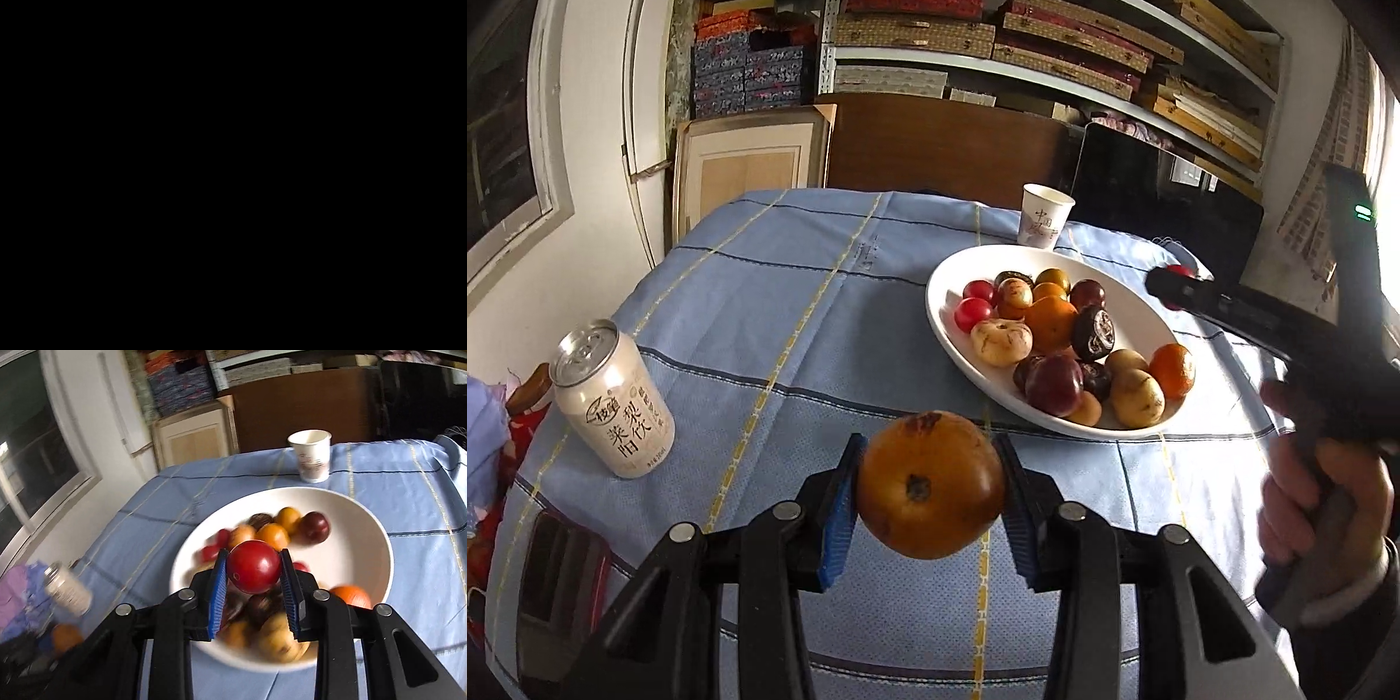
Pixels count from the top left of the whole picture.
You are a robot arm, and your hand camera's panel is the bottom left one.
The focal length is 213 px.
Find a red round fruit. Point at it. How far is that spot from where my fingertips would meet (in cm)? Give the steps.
Where the fingertips would meet: pixel (256, 560), depth ≈ 12.9 cm
Red round fruit: pixel (253, 567), depth ≈ 10.2 cm
Forward = object depth - fingertip depth = 10.2 - 12.9 = -2.7 cm
Right of the fingertips ≈ -0.1 cm
Down from the fingertips ≈ -0.4 cm
Total distance = √(forward² + right² + down²) = √((-2.7)² + (-0.1)² + (-0.4)²) = 2.7 cm
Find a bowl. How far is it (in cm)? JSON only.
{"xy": [373, 542], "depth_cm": 21.6}
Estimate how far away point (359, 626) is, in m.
0.065
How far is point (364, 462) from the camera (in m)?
0.391
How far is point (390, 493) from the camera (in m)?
0.304
